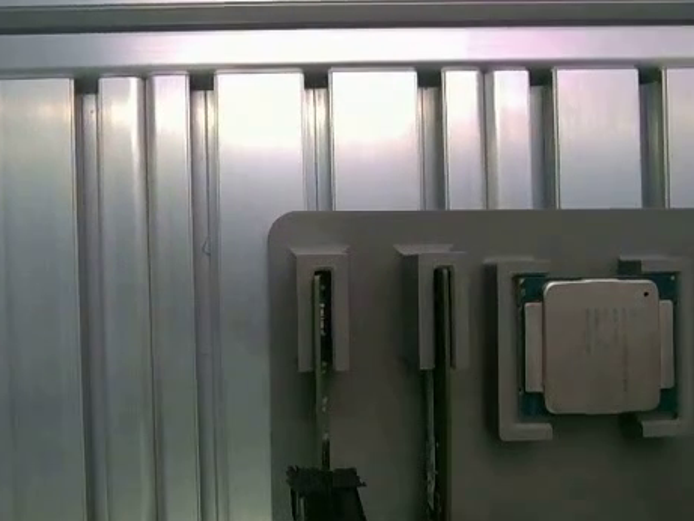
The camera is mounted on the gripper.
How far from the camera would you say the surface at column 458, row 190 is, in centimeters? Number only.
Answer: 21.2
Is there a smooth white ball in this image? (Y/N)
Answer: N
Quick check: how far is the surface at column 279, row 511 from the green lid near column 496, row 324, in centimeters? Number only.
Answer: not in frame
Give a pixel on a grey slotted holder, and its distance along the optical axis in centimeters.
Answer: column 381, row 408, 20.0 cm
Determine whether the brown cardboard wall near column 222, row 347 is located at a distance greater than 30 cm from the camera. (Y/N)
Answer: no brown cardboard wall in view
